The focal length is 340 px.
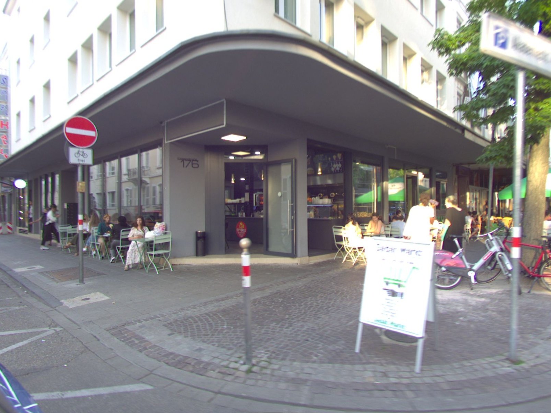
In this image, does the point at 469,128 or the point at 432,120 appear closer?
the point at 432,120

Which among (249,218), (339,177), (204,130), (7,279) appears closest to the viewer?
(204,130)

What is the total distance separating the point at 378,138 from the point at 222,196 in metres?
5.13

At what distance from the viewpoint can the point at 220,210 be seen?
8869 millimetres

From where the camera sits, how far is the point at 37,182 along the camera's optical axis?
18.4 metres

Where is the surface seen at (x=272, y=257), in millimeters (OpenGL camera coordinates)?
(-63, -1213, -8386)

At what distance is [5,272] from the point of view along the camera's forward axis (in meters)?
8.58

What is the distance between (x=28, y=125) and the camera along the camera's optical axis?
18472mm

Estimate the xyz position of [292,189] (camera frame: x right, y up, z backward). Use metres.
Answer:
(0.41, 0.40, -8.26)

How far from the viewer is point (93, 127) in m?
6.85

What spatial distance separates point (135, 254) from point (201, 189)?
2199 mm

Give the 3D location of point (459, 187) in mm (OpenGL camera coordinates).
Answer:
(9725, 979, -18118)

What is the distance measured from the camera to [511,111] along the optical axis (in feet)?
20.9

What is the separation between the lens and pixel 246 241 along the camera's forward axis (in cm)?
1236

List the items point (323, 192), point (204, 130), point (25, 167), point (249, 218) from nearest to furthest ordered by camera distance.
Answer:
point (204, 130)
point (249, 218)
point (323, 192)
point (25, 167)

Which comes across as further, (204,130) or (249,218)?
(249,218)

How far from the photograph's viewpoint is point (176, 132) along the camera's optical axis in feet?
26.1

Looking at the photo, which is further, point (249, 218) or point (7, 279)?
point (249, 218)

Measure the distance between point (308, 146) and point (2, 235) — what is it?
2316cm

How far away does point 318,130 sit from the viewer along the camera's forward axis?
879 centimetres

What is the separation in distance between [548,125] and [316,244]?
5.98 meters

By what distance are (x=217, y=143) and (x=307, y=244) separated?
3315 millimetres

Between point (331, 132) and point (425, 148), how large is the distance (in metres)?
4.90
